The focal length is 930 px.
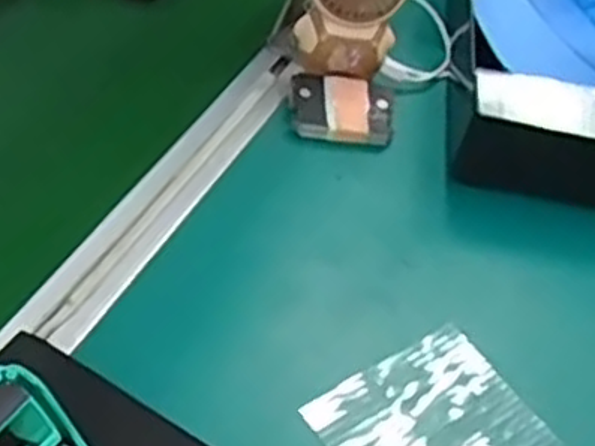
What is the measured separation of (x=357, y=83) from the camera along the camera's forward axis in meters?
0.610

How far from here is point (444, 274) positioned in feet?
1.811

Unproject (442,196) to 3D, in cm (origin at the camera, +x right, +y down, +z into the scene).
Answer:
(9.1, -1.7, 58.4)

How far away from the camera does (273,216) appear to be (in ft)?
1.821

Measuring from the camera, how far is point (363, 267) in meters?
0.549

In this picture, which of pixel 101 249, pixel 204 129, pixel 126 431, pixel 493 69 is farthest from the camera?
pixel 493 69

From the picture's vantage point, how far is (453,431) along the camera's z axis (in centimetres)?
48.7

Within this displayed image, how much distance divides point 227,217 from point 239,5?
22.1cm

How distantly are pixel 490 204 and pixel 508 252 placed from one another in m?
0.035

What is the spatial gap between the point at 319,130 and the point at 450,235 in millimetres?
106

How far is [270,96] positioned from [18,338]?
0.239 metres

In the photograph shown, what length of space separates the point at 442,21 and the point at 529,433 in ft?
1.033

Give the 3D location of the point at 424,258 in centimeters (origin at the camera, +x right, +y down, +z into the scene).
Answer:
(7.6, 2.1, 55.9)

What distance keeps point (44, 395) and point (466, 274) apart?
0.887 ft

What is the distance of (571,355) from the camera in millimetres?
543

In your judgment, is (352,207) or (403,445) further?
(352,207)

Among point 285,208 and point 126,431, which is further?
point 285,208

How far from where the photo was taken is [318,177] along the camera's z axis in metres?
0.579

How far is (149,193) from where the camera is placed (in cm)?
54.7

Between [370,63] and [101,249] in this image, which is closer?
[101,249]

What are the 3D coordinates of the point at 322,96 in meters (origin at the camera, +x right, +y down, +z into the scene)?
(0.017, -0.082, 0.601)

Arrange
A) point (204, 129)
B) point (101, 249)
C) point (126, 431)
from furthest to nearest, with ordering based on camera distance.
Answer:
point (204, 129)
point (101, 249)
point (126, 431)

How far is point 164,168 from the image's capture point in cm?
56.1
